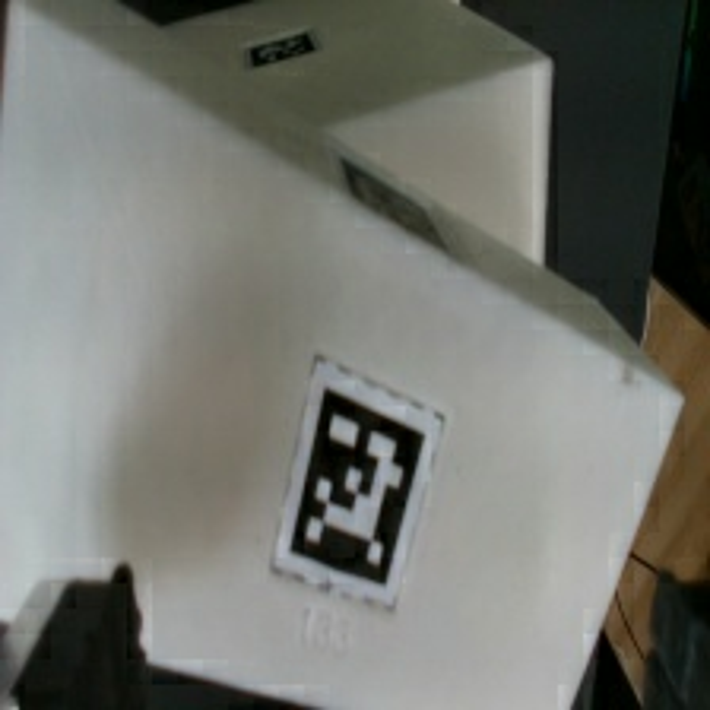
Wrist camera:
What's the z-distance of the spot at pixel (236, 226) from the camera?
about 80 millimeters
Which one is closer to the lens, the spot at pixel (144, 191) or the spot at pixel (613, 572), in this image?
the spot at pixel (144, 191)
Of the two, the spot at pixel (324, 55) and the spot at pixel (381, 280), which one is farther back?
the spot at pixel (324, 55)
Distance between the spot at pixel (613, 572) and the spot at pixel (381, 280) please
about 63 millimeters
